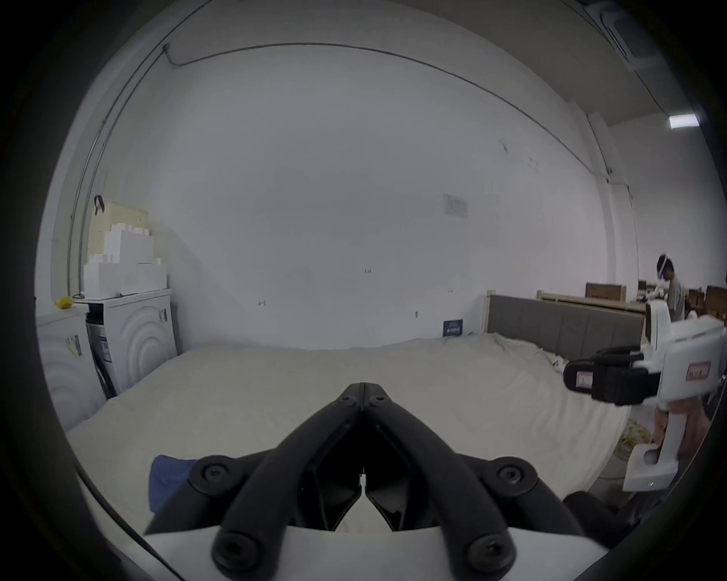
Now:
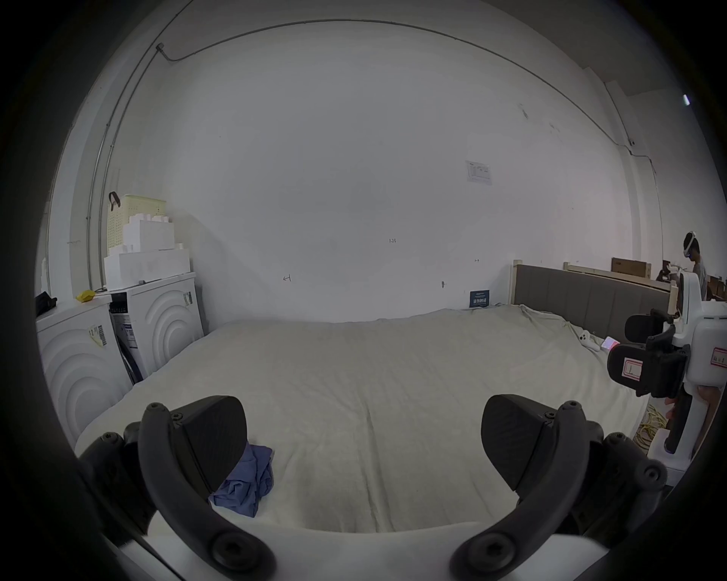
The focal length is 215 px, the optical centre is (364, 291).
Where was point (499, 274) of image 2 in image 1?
[472, 305]
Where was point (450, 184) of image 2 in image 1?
[427, 216]
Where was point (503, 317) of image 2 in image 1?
[475, 346]
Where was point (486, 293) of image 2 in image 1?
[460, 322]
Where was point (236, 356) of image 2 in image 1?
[209, 380]
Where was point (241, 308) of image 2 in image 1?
[215, 329]
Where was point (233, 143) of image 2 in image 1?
[219, 161]
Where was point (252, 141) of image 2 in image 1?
[238, 161]
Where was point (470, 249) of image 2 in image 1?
[444, 279]
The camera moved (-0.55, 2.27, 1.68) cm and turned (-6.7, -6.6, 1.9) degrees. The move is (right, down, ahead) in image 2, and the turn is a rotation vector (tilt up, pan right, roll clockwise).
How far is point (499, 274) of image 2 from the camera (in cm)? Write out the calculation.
Match in image 1: (472, 305)
Lens distortion: too large to triangulate
Depth ~ 140.3 cm
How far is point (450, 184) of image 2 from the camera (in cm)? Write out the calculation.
Match in image 1: (427, 216)
Lens distortion: too large to triangulate
Depth ~ 125.1 cm
